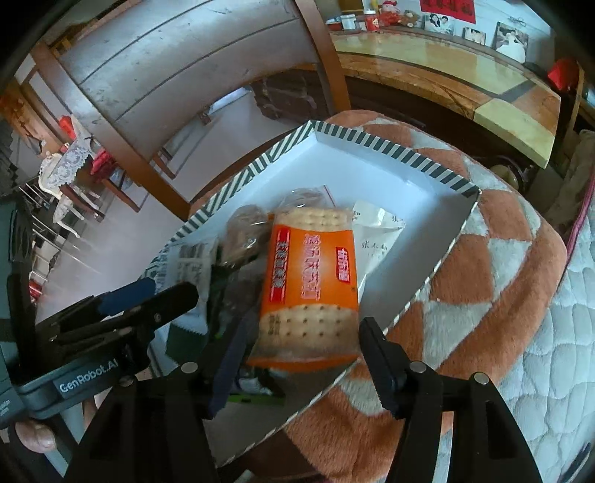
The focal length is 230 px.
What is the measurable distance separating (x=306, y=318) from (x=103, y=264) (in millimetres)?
1865

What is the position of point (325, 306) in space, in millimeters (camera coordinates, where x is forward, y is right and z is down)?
(128, 15, 24)

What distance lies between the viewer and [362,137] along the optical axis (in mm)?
223

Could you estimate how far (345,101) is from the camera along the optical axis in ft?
1.00

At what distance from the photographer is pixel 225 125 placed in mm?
1440

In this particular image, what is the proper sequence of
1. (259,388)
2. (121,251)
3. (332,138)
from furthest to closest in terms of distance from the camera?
(121,251) → (332,138) → (259,388)

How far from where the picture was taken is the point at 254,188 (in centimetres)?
26.9

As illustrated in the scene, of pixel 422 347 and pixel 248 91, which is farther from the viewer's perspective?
pixel 248 91

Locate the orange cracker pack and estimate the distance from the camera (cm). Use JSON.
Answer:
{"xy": [309, 282], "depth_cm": 13.6}

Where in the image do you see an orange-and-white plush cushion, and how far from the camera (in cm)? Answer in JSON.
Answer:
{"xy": [483, 268], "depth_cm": 15.8}

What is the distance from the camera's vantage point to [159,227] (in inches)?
44.78

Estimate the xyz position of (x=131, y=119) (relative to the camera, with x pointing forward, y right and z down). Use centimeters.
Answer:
(19.3, -21.9, -18.9)

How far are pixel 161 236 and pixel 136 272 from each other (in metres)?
0.27

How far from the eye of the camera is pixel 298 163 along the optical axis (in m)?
0.27

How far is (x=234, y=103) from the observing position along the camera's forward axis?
1628mm

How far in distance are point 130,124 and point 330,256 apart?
305 mm

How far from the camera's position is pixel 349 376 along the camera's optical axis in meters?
0.15

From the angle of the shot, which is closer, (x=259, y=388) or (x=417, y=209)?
(x=259, y=388)

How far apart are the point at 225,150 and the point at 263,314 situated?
1.40 metres

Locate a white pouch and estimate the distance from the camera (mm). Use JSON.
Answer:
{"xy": [376, 234], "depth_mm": 177}
